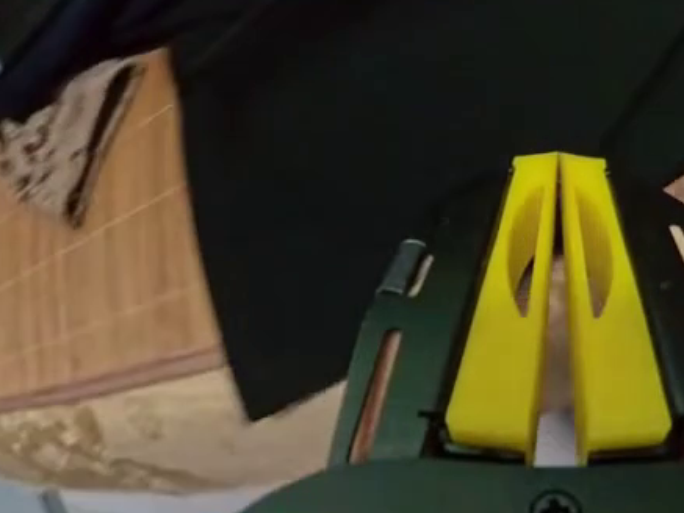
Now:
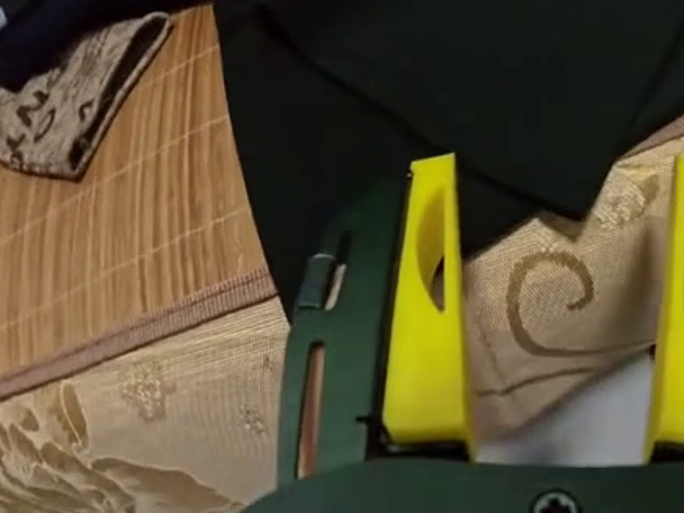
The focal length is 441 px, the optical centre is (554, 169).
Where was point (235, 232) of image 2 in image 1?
[195, 304]
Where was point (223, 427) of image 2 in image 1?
[204, 451]
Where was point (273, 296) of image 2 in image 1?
[226, 367]
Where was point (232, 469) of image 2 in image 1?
[218, 475]
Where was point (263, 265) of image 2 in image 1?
[215, 338]
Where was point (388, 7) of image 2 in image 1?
[322, 69]
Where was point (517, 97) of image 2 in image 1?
[437, 189]
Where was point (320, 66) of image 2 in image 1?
[256, 141]
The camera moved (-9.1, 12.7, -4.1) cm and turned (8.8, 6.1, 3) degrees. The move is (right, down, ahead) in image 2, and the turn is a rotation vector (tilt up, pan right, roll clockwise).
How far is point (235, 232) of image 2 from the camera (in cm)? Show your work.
Same point in image 1: (195, 304)
Lens distortion: too large to triangulate
Estimated depth ~ 27.6 cm
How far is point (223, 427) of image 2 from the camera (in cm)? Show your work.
Same point in image 1: (204, 451)
Lens distortion: too large to triangulate
Estimated depth ~ 24.7 cm
